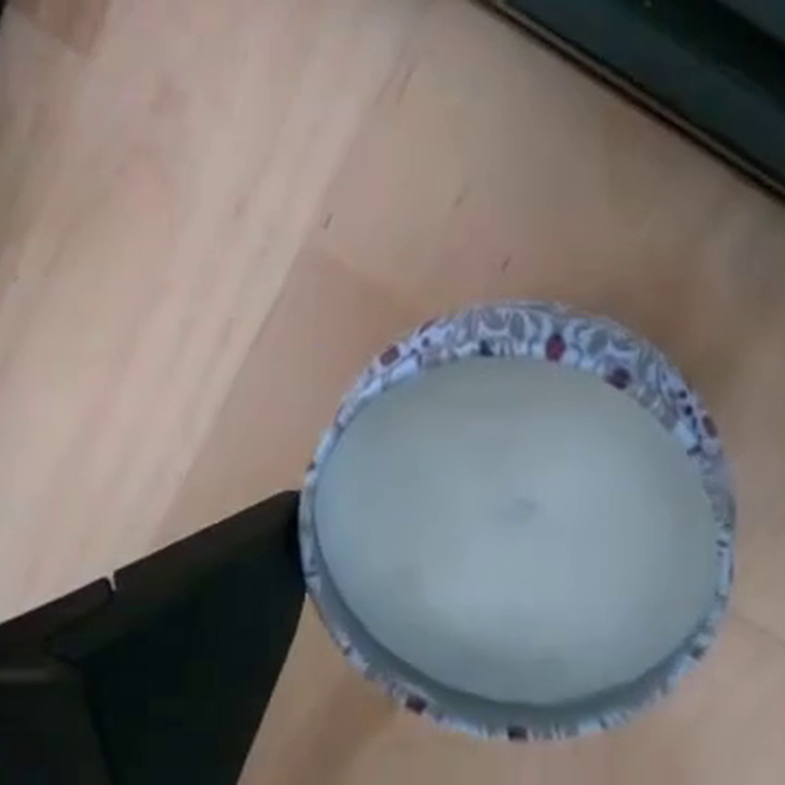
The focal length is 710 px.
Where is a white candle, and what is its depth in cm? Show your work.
Location: (517, 535)
Edge pixels: (516, 302), (516, 740)
Size in the image = 740 - 302 = 438 px
Real size ≈ 6.0 cm
Distance from the camera = focal length * real size / size in the image = 710 * 6.0 / 438 = 9.7 cm
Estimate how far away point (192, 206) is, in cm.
12.8
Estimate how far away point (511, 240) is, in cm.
12.0
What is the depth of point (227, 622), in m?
0.080
